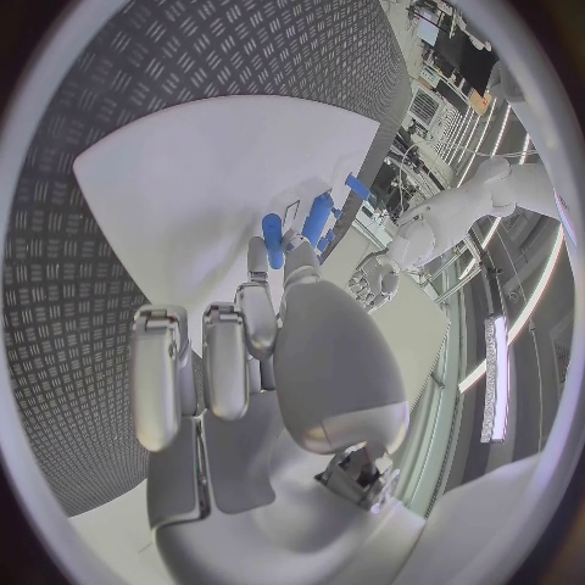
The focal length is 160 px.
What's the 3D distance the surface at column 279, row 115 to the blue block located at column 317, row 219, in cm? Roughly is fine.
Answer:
10 centimetres.
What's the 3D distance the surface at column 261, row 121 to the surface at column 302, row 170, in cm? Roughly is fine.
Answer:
7 centimetres.
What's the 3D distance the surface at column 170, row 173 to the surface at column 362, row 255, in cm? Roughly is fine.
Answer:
129 centimetres.
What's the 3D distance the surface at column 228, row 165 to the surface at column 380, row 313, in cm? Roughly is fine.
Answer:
118 centimetres.
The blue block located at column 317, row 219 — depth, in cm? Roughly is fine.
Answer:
16 centimetres.
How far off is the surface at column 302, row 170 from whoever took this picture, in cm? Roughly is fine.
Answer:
14 centimetres.
